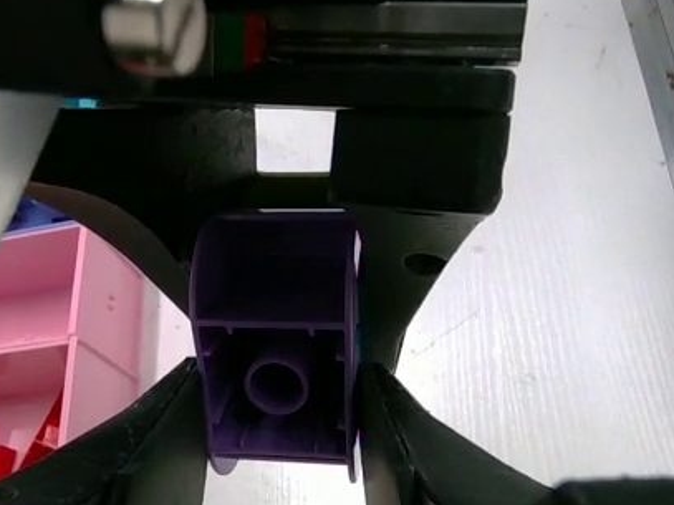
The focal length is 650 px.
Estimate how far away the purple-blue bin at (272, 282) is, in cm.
13.9
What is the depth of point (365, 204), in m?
0.081
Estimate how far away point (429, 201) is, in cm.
7.9
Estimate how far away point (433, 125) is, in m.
0.076
